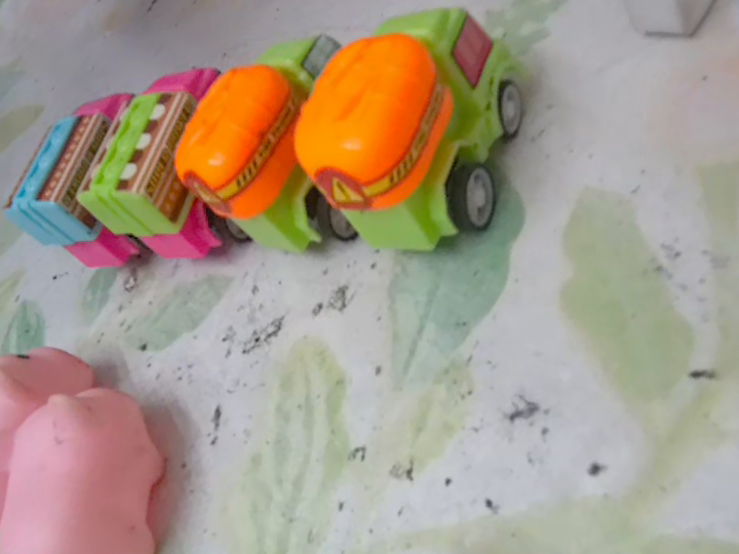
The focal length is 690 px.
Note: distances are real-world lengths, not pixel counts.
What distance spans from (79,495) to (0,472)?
31 mm

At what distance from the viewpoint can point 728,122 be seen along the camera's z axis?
0.133 m

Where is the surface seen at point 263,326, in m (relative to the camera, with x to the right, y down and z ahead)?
(-0.026, 0.013, 0.170)

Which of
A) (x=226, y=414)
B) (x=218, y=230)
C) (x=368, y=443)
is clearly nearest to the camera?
(x=368, y=443)

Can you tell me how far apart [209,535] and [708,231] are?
11.4 cm

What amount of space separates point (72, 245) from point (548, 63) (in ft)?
0.444

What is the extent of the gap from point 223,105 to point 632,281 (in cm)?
9.2

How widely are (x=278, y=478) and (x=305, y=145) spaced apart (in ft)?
0.208

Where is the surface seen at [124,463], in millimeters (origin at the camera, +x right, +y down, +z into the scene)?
(-53, 39, 148)

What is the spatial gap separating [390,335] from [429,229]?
0.89 inches

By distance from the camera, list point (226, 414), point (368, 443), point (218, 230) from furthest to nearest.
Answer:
1. point (218, 230)
2. point (226, 414)
3. point (368, 443)

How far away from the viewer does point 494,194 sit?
15.4 centimetres

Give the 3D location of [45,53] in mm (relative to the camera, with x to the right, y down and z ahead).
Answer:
(-144, -89, 338)

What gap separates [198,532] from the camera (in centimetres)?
14.7

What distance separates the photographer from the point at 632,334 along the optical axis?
0.119 metres

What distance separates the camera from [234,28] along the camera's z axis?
256mm

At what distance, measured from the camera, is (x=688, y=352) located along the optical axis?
0.113 meters

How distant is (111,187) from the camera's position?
170 mm

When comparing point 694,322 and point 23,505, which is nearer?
point 694,322

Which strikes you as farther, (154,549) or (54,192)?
(54,192)

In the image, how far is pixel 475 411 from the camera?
0.127 m

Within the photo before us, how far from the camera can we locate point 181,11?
285 millimetres
